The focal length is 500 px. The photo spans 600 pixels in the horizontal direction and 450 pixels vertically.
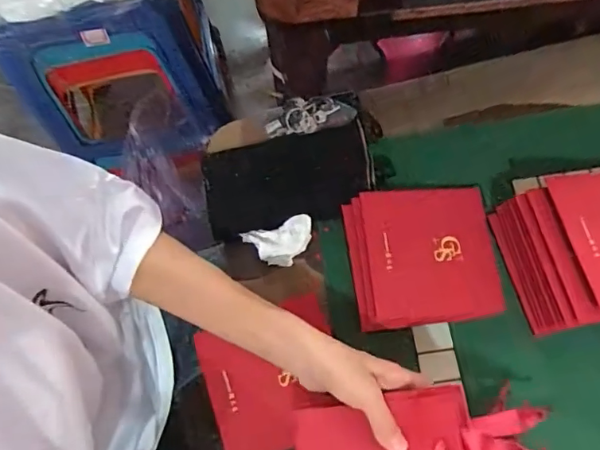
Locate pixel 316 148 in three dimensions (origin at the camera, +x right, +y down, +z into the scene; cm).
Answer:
(1.9, -9.1, 59.3)

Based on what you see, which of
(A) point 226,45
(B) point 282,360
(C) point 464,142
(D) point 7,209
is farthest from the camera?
(A) point 226,45

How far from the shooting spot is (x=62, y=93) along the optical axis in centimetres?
78.6

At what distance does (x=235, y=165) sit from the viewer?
2.008 ft

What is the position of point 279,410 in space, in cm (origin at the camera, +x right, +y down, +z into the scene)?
(-2.1, 18.9, 50.8)

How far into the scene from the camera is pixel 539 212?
511 millimetres

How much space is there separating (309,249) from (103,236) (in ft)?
0.750

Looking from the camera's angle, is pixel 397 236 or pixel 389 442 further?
pixel 397 236

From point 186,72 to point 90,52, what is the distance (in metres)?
0.150

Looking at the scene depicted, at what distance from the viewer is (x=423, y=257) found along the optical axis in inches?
20.99

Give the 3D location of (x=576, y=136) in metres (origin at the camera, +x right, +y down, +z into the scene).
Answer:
(0.329, -0.106, 0.594)

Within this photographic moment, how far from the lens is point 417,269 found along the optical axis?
1.743ft

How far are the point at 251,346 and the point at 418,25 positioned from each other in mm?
383

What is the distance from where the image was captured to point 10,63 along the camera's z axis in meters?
0.725

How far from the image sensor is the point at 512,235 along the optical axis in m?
0.535

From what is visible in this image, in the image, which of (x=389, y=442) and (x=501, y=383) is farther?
(x=501, y=383)

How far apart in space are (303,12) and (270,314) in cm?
29.0

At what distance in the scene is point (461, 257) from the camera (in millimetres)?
535

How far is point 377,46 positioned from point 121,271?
0.852 metres

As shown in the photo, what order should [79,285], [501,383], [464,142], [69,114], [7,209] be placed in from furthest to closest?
[69,114] > [464,142] > [501,383] > [79,285] > [7,209]

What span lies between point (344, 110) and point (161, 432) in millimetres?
453

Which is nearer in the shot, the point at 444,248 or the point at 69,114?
the point at 444,248

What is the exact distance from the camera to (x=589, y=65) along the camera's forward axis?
0.632 metres
